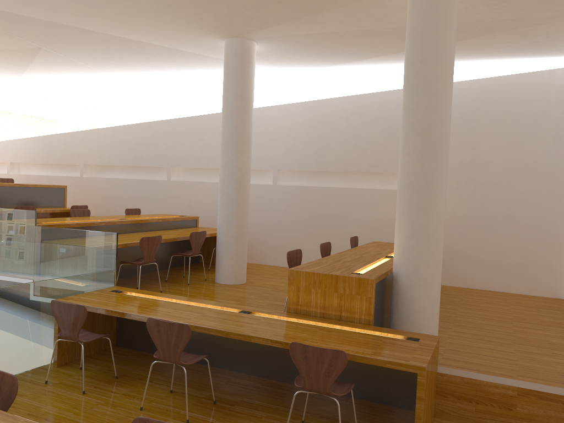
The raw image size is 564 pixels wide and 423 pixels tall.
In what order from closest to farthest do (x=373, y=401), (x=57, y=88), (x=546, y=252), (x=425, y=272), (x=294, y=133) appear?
(x=373, y=401), (x=425, y=272), (x=546, y=252), (x=294, y=133), (x=57, y=88)

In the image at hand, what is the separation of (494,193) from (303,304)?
13.3 ft

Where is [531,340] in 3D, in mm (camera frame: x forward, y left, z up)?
(4546, -2325, -1202)

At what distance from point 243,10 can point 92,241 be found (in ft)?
9.79

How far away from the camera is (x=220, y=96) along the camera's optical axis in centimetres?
885

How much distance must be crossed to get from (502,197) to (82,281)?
5.54m

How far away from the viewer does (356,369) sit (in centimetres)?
397

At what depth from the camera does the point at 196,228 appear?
795cm

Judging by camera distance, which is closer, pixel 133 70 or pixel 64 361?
pixel 64 361

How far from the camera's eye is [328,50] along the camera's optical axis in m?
6.67

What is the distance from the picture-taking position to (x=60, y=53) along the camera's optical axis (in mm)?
8002

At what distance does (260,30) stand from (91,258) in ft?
11.0

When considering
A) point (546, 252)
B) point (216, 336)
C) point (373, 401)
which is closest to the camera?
point (373, 401)

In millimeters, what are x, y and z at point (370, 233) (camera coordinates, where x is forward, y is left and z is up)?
(7651, -1393, -349)

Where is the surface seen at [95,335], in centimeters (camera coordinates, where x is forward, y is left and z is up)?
(410, 157, -104)

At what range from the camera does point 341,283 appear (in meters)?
4.06

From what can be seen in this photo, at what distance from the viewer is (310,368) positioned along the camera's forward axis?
3090mm

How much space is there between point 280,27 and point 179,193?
4202 mm

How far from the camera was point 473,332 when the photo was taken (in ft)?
15.5

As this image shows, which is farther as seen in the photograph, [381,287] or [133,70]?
[133,70]

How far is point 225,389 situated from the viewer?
4.04m

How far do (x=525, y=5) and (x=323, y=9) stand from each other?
6.44 ft

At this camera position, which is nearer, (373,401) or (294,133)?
(373,401)
